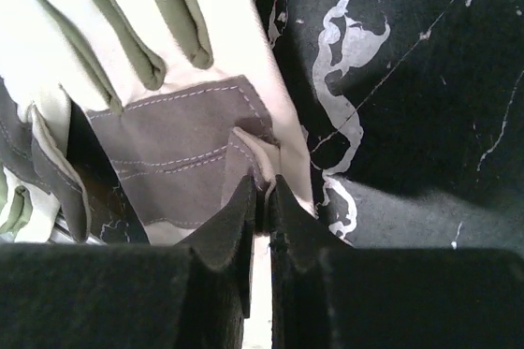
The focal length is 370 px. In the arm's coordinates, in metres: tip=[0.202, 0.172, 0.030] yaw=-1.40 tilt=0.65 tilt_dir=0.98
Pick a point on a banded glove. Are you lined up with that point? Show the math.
Banded glove: at (22, 172)
Where the gripper would land if it went straight down: (285, 165)
Error right in the image ≈ -0.218 m
Error up in the image ≈ -0.063 m
Image right, in the arm's axes = (cos(yaw), sin(yaw)) = (cos(-1.40), sin(-1.40)) = (0.170, -0.985)
Image up, in the arm's axes = (-sin(yaw), cos(yaw)) = (0.985, 0.170)
Move = error right × image right + error up × image up = -0.218 × (0.170, -0.985) + (-0.063) × (0.985, 0.170) = (-0.099, 0.204) m
Goal = tip + move = (0.202, 0.172) + (-0.099, 0.204) = (0.103, 0.376) m
Length of the move = √((-0.099)² + 0.204²) = 0.227 m
Lined up (within 0.02 m)? 0.227 ≥ 0.02, so no
